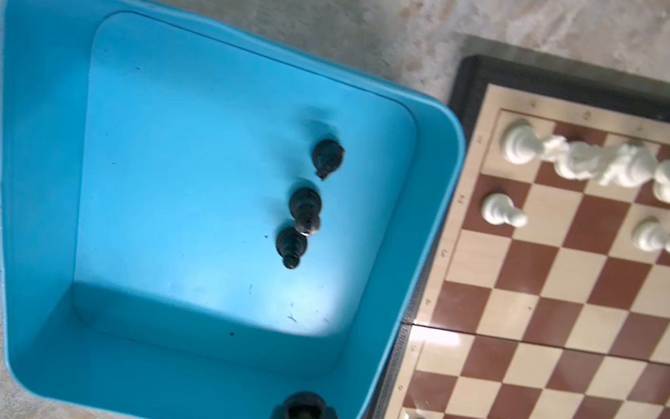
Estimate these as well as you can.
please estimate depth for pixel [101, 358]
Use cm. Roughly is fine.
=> About 18cm
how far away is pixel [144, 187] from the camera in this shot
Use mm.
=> About 182mm
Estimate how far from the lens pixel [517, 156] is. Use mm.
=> About 182mm
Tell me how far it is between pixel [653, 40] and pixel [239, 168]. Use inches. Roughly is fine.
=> About 9in
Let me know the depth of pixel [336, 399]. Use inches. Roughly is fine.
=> About 8in
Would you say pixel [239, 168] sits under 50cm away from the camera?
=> Yes
